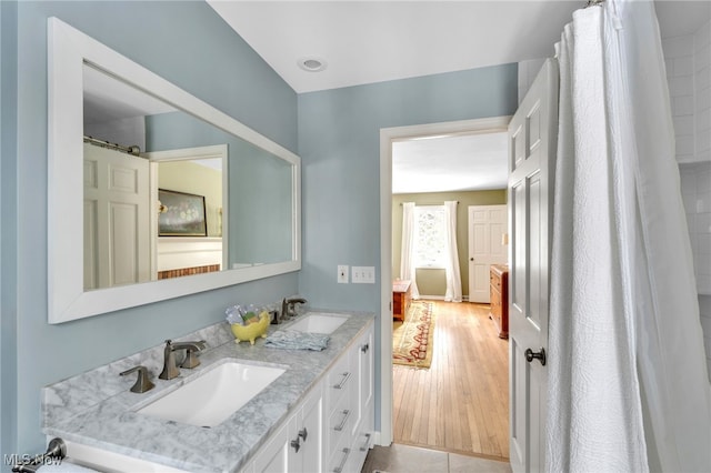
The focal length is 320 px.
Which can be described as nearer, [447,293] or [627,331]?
[627,331]

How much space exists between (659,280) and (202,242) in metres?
1.64

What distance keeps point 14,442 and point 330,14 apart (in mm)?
1842

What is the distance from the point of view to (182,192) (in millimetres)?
1323

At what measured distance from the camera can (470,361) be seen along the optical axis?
11.8 ft

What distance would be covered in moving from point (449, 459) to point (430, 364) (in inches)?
59.4

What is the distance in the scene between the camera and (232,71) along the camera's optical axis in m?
1.62

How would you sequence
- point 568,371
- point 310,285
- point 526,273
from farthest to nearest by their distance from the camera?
point 310,285 > point 526,273 > point 568,371

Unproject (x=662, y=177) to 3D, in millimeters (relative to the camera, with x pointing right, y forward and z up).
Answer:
(899, 945, 174)

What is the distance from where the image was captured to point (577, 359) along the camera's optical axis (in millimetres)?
970

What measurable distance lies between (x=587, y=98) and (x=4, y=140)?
1.60 m

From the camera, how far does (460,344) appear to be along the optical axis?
414 cm

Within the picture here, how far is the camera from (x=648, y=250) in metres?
0.96

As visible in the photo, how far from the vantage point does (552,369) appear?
1074 mm

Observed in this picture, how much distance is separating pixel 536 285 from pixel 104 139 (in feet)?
5.48

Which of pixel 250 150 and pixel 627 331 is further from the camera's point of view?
pixel 250 150

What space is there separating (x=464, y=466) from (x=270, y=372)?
1.47 meters

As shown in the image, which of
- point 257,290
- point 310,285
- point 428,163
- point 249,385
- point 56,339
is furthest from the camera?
point 428,163

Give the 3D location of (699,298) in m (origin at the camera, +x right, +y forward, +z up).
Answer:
(1.50, 1.41, -0.27)

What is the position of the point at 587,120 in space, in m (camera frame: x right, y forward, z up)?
(0.72, 1.00, 0.36)

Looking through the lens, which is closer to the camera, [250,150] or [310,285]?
[250,150]

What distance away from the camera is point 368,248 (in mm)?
2158

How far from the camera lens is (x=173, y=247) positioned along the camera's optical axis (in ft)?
4.16
